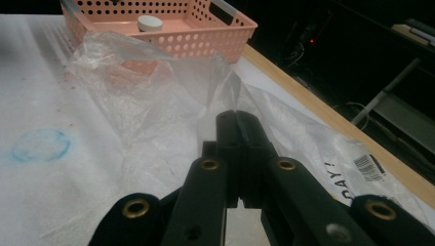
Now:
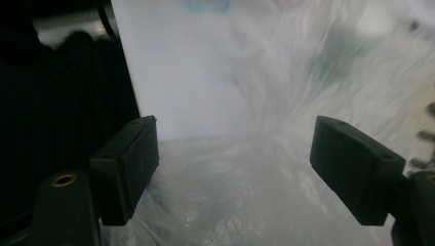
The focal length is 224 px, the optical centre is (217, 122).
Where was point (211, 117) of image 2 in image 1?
out of view
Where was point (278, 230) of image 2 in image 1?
out of view
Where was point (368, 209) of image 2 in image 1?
on the gripper
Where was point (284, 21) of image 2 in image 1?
[135, 151]
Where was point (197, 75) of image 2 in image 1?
out of view
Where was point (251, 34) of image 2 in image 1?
[93, 177]
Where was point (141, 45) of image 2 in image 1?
out of view
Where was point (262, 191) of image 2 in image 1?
out of view
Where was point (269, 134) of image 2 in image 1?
out of view
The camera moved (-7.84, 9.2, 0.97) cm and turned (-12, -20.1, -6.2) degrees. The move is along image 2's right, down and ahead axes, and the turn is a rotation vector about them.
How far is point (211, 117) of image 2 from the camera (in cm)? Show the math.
Match in image 1: out of view, so can't triangulate
Depth by eye ≈ 18.7 cm
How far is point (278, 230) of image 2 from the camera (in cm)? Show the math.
Match in image 1: out of view, so can't triangulate
Depth by eye ≈ 14.6 cm
